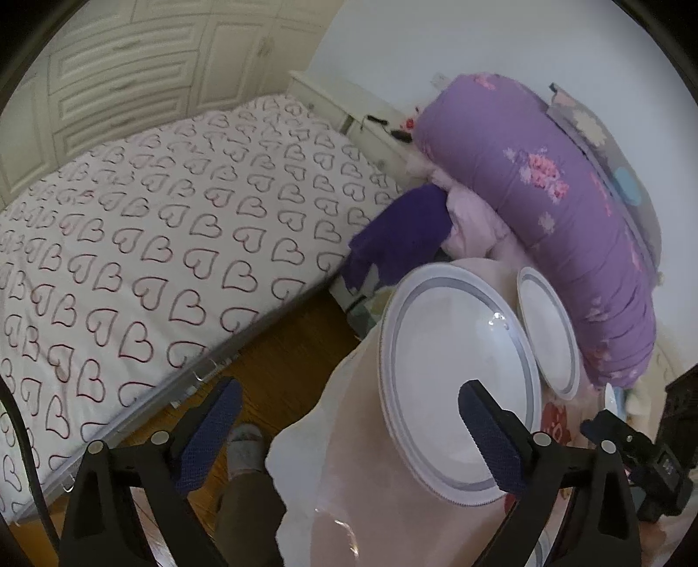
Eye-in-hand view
**Question:** How far does the camera sit from the heart-print sheet at x=152, y=244, in cm? Return JSON.
**Answer:** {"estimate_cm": 61.6}

**Question:** Depth to the point at x=354, y=230, please. I need it in cm. Return JSON.
**Answer:** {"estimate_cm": 94.9}

**Question:** depth from camera for the point at x=188, y=268
I need it in cm. Return JSON.
**Answer:** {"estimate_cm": 64.0}

**Question:** Is it more than 120 centimetres from the camera to the point at x=301, y=225? Return JSON.
**Answer:** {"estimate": false}

